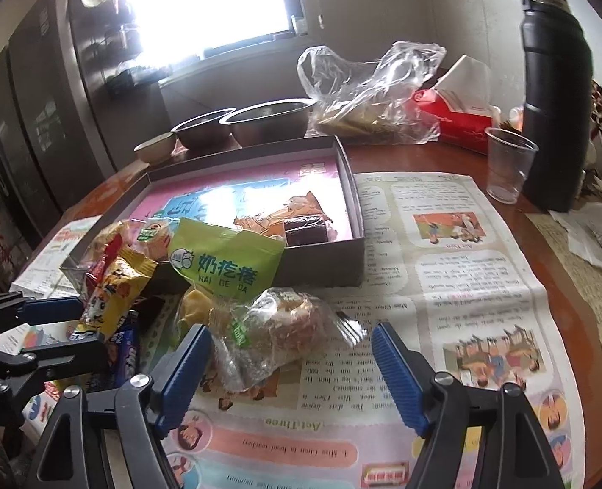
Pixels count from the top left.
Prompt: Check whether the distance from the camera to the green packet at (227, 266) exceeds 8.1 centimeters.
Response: yep

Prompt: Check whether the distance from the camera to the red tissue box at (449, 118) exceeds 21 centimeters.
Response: yep

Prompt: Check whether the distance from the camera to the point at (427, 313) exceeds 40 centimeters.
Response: nope

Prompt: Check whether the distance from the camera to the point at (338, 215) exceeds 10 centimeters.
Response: yep

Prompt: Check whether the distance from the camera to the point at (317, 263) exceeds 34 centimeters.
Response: nope

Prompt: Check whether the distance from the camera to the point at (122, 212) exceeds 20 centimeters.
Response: yep

